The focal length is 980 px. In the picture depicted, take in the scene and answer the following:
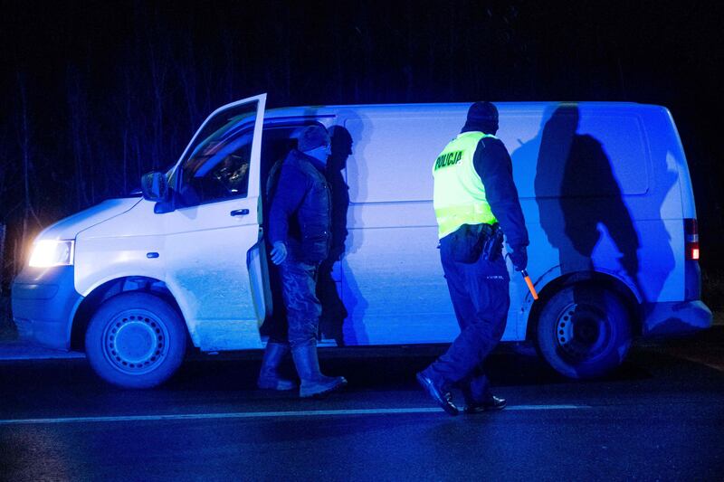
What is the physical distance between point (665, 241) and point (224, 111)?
3450mm

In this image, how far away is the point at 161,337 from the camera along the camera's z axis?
7.30m

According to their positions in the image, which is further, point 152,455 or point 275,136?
point 275,136

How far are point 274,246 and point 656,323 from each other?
9.82 feet

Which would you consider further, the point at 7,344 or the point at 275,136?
the point at 7,344

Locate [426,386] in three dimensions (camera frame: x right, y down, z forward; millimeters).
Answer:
(395, 890, 6012)

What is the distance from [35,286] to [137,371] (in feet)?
3.29

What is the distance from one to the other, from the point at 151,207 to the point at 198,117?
10.3 metres

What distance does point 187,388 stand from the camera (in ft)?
24.1

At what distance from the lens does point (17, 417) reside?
6.32 meters

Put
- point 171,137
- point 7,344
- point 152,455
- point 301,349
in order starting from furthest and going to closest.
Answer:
1. point 171,137
2. point 7,344
3. point 301,349
4. point 152,455

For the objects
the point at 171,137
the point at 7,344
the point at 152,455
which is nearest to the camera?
the point at 152,455

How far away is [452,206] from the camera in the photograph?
6.03 metres

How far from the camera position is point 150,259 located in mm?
7188

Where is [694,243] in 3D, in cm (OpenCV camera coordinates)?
(251, 2, 744)

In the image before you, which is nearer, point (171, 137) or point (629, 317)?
point (629, 317)

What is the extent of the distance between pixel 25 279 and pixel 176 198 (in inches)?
54.2

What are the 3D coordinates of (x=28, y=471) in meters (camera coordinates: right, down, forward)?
(-1.69, 1.17, 4.98)

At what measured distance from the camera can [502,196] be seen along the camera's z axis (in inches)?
227

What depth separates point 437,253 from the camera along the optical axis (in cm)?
723

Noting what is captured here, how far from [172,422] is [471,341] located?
1.91m

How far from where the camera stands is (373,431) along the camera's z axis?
5.75 meters

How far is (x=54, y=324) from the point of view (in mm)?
7262
